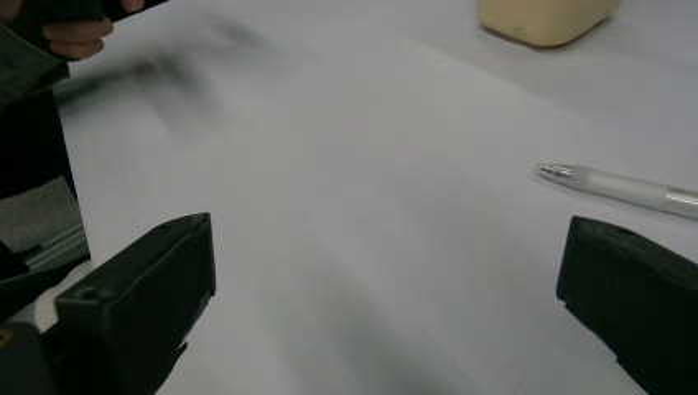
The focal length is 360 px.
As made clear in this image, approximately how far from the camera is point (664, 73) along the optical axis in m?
0.210

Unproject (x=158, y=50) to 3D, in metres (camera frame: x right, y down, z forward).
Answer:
(-0.203, -0.160, 0.382)

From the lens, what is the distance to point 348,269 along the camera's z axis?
175 mm

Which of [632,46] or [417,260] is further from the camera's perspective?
[632,46]

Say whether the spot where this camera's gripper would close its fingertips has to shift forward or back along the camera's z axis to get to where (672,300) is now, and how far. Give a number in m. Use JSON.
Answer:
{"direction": "back", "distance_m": 0.051}

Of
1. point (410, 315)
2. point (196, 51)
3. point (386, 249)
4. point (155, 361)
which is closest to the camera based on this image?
point (155, 361)

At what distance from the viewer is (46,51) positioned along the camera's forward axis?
28.4cm

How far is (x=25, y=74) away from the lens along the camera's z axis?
0.942 feet

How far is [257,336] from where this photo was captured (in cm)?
16.4

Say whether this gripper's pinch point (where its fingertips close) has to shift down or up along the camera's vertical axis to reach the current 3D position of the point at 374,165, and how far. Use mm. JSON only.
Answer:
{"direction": "up", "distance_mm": 28}

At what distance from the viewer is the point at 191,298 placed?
7.8 centimetres

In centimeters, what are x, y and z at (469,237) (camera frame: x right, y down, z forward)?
(5.9, 1.9, 17.2)

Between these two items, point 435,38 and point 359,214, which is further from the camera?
point 435,38

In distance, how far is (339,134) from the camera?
0.237 metres

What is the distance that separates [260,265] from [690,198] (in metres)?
0.201

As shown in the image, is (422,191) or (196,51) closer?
(422,191)

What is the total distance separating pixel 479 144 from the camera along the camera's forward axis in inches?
8.12

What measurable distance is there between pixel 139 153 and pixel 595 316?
0.294 m

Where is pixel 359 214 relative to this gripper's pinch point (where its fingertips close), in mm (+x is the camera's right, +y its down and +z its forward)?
(-2, 1, 82)

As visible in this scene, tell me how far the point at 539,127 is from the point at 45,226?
4.546ft

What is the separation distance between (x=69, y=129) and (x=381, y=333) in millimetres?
332

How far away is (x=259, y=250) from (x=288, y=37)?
23.2 cm

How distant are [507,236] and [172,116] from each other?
26.9 cm

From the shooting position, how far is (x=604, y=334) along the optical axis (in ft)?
0.247

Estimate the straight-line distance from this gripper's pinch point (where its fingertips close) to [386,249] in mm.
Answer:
68

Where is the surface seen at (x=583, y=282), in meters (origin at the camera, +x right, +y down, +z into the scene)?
(0.054, 0.019, 0.081)

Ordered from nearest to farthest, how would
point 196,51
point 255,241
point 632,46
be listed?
1. point 255,241
2. point 632,46
3. point 196,51
